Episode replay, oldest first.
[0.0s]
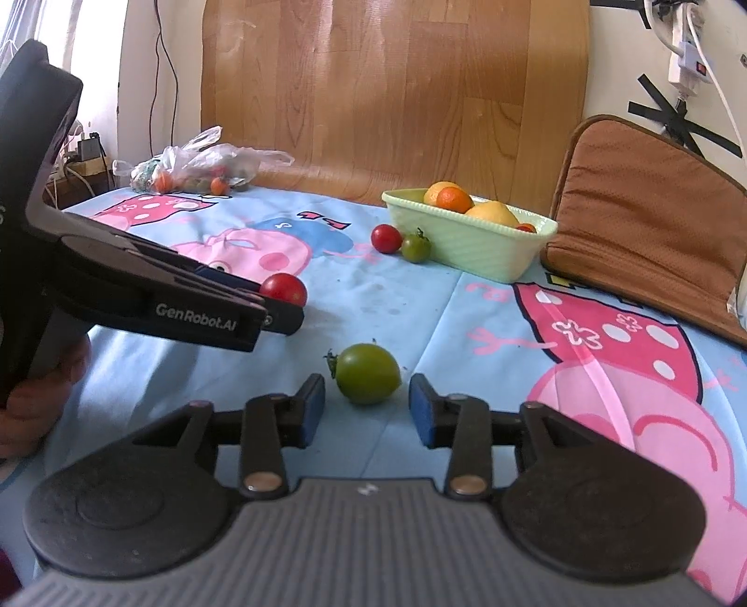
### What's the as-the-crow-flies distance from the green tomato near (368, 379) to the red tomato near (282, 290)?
9.1 cm

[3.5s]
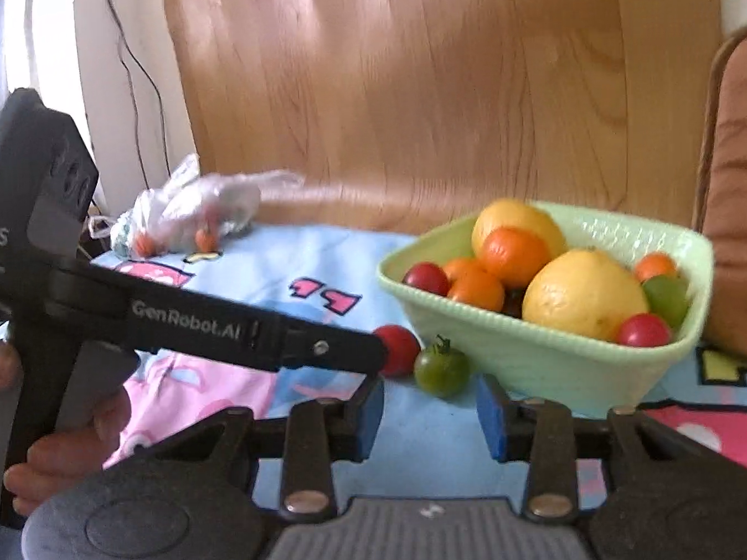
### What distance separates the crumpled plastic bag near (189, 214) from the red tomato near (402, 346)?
38.1 cm

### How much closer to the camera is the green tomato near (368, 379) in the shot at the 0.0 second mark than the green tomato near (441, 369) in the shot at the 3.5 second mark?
5.5 cm

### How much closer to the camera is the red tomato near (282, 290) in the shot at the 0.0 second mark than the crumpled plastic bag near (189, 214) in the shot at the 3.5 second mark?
23.4 cm

